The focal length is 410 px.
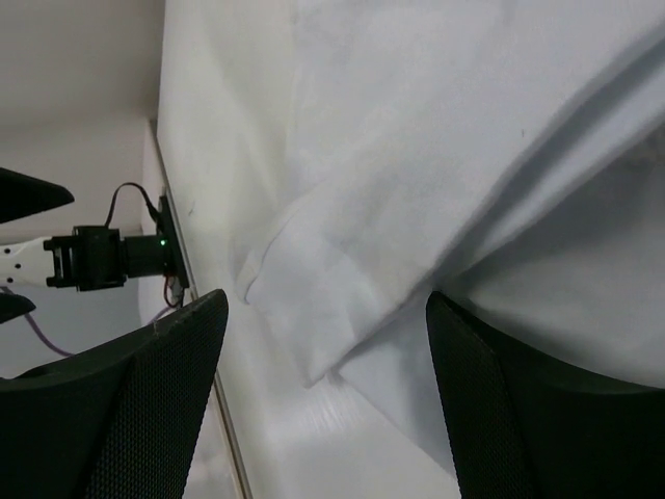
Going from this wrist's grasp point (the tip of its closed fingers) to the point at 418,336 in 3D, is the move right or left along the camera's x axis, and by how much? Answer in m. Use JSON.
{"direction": "right", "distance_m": 0.037}

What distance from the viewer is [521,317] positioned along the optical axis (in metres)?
0.126

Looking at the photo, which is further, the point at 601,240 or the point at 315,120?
the point at 315,120

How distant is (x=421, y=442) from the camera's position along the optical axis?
6.73 inches

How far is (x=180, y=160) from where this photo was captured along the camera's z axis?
55.4cm

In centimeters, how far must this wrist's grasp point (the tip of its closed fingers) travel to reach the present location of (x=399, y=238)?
3.5

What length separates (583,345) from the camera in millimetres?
110

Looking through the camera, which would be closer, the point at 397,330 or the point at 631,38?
the point at 631,38

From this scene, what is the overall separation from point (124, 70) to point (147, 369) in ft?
2.420

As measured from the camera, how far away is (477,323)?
0.109 m

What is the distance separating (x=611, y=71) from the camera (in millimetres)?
95

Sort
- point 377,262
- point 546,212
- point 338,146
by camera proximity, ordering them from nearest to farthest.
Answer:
point 546,212
point 377,262
point 338,146

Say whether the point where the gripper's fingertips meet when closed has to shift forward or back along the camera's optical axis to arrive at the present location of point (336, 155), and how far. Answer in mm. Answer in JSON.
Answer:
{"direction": "forward", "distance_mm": 62}

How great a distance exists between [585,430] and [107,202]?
95.7 centimetres

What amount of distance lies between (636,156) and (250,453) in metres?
0.384

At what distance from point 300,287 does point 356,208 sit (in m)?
0.058

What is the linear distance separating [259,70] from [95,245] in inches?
14.83

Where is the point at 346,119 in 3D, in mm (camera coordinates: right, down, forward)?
(2, -63, 202)

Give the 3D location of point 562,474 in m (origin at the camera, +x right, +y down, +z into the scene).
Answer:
(0.034, 0.035, 0.062)

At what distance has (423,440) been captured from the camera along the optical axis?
0.169 m

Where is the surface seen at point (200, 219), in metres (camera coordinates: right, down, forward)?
(-0.168, -0.032, 0.482)

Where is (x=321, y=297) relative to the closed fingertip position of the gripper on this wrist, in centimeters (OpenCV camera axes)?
(-0.4, 0.5, 4.5)

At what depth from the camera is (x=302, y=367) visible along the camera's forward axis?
0.733 ft

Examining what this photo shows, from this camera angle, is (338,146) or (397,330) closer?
(397,330)

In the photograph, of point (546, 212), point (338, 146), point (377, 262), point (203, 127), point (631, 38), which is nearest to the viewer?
point (631, 38)

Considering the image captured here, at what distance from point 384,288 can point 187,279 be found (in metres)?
0.451

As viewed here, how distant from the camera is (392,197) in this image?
154 millimetres
